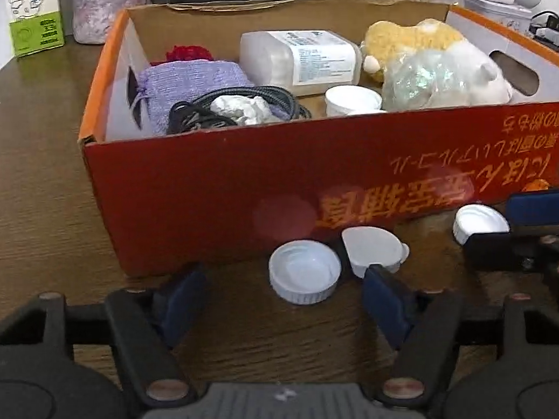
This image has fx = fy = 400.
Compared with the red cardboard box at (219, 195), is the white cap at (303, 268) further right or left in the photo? right
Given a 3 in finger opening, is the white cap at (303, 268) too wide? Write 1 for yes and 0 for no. 0
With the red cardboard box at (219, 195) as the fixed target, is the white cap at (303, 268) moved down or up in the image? up
